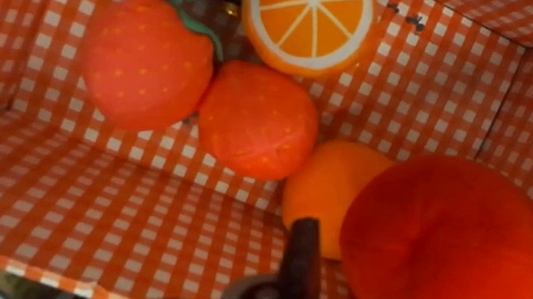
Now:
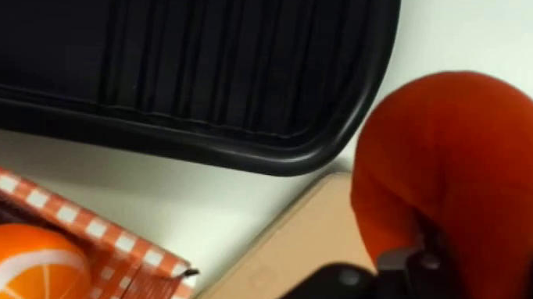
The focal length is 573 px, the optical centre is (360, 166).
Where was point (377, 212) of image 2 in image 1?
moved
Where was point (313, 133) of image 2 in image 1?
out of view
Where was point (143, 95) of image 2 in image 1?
out of view
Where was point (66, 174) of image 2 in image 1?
out of view
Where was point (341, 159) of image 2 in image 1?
out of view
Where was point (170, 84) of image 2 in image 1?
out of view
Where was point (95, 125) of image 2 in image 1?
out of view
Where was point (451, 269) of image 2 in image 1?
on the gripper
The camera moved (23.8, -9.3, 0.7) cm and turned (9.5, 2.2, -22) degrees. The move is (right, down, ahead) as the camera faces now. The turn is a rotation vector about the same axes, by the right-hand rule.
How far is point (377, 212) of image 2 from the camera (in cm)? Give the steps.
Same point in image 1: it moved, so can't triangulate
Depth by eye ≈ 15.5 cm
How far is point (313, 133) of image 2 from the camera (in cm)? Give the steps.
Same point in image 1: out of view, so can't triangulate
Depth by eye ≈ 27.8 cm
